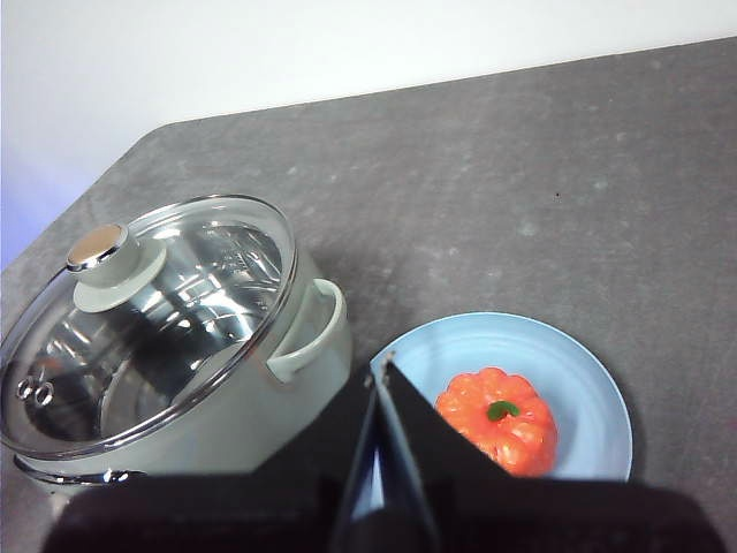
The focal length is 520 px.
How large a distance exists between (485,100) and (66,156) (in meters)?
0.95

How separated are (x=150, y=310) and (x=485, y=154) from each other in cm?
40.4

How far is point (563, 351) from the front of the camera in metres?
0.38

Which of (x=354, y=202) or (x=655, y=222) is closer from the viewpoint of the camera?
(x=655, y=222)

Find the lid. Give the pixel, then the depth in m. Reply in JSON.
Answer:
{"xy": [174, 311], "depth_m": 0.459}

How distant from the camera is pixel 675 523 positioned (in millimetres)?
53

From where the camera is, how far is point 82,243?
34.6cm

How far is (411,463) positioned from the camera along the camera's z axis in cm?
8.2

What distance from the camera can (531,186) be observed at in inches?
21.66

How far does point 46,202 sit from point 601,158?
127.6 centimetres

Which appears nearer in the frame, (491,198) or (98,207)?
(491,198)

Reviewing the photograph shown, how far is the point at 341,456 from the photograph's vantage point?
8.4cm

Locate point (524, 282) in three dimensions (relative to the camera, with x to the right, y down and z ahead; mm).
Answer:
(130, 7, 461)

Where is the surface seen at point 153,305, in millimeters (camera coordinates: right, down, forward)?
(-191, 26, 444)

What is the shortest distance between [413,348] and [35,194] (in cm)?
124.5

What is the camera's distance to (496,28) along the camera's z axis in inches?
27.91

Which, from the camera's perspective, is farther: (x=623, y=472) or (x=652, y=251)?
(x=652, y=251)

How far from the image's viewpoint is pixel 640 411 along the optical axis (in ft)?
1.15
